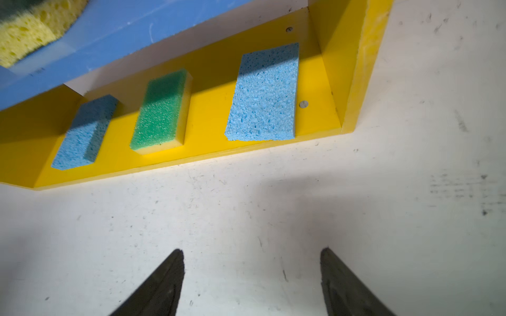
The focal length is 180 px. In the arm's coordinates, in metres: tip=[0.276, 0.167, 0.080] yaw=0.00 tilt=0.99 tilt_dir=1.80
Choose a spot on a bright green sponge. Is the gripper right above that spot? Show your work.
Bright green sponge: at (160, 125)
Spot straight below the gripper: (277, 255)
Offset right in the image ≈ -0.134 m
Offset up in the image ≈ 0.137 m
Image right, in the arm's axes = (cos(yaw), sin(yaw)) = (cos(0.00), sin(0.00)) = (1.000, 0.000)
Image up, in the arm's axes = (-sin(yaw), cos(yaw)) = (0.000, 1.000)
Move = offset right * image right + offset up * image up = -0.134 * (1.000, 0.000) + 0.137 * (0.000, 1.000) = (-0.134, 0.137) m
New position = tip + move = (0.276, 0.167) + (-0.134, 0.137) = (0.142, 0.304) m
Distance to move = sqrt((-0.134)^2 + 0.137^2) = 0.192 m
Lined up (within 0.02 m)? 0.192 >= 0.02, so no
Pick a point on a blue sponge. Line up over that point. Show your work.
Blue sponge: at (262, 111)
Spot straight below the gripper: (277, 255)
Offset right in the image ≈ -0.002 m
Offset up in the image ≈ 0.129 m
Image right, in the arm's axes = (cos(yaw), sin(yaw)) = (cos(0.00), sin(0.00)) = (1.000, 0.000)
Image up, in the arm's axes = (-sin(yaw), cos(yaw)) = (0.000, 1.000)
Move = offset right * image right + offset up * image up = -0.002 * (1.000, 0.000) + 0.129 * (0.000, 1.000) = (-0.002, 0.129) m
New position = tip + move = (0.276, 0.167) + (-0.002, 0.129) = (0.274, 0.296) m
Distance to move = sqrt((-0.002)^2 + 0.129^2) = 0.129 m
Lined up before the move (within 0.02 m)? 0.129 >= 0.02, so no
